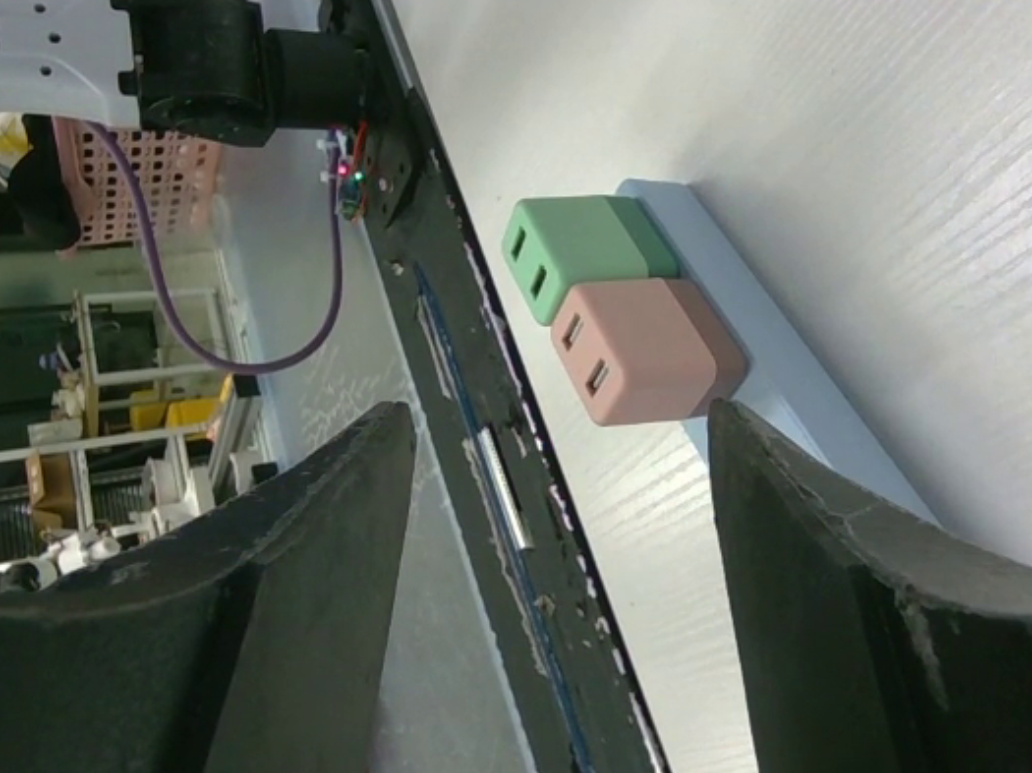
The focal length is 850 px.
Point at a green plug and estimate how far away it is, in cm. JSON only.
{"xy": [582, 248], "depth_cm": 26.8}
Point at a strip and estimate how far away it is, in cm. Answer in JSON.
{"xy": [799, 406], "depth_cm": 24.7}
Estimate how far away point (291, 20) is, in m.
0.704
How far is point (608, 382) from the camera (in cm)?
23.9
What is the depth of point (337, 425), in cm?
69.2
